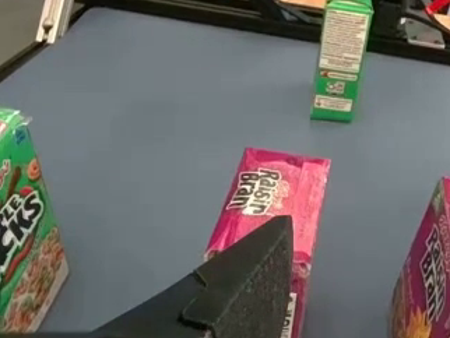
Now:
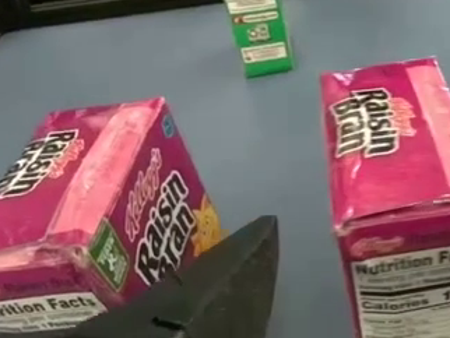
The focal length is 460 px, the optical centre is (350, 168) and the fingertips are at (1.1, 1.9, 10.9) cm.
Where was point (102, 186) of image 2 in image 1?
[308, 223]
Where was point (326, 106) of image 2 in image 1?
[449, 204]
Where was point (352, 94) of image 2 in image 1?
out of view
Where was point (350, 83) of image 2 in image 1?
out of view
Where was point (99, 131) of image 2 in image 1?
[297, 179]
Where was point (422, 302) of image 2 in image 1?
out of view
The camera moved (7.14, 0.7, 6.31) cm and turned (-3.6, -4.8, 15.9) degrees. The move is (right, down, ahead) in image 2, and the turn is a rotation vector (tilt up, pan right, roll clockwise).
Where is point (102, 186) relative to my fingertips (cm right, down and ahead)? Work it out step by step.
In image 1: (308, 223)
Lens distortion: small
Without the rotation = (308, 223) rotated by (3.6, 4.8, -15.9) degrees = (359, 198)
Shift in x = 359 - 102 = 257 px
Pixels from centre = 359 - 350 = 9 px
Depth = (focal length · move right - pixels from centre · move ahead) / shift = (460 · 7.14 - 9 · 6.31) / 257 = (3284.4 - 56.79) / 257 = 3227.61 / 257 = 12.6 cm
Right of the camera = (x - centre x) · depth / focal length = (102 - 350) · 12.6 / 460 = -6.8 cm
Down from the camera = (y - centre y) · depth / focal length = (186 - 168) · 12.6 / 460 = 0.5 cm
Offset = (right, down, depth) - fingertips = (-6.8, 0.5, 12.6) - (1.1, 1.9, 10.9) = (-7.9, -1.4, 1.7) cm
Is that point where the fingertips would close? no
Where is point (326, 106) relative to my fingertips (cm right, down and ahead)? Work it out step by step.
In image 1: (449, 204)
Lens distortion: small
Without the rotation = (449, 204) rotated by (3.6, 4.8, -15.9) degrees = (492, 141)
Shift in x = 492 - 326 = 166 px
Pixels from centre = 492 - 350 = 142 px
Depth = (focal length · move right - pixels from centre · move ahead) / shift = (460 · 7.14 - 142 · 6.31) / 166 = (3284.4 - 896.02) / 166 = 2388.38 / 166 = 14.4 cm
Right of the camera = (x - centre x) · depth / focal length = (326 - 350) · 14.4 / 460 = -0.8 cm
Down from the camera = (y - centre y) · depth / focal length = (106 - 168) · 14.4 / 460 = -1.9 cm
Offset = (right, down, depth) - fingertips = (-0.8, -1.9, 14.4) - (1.1, 1.9, 10.9) = (-1.9, -3.8, 3.5) cm
Is that point where the fingertips would close? no
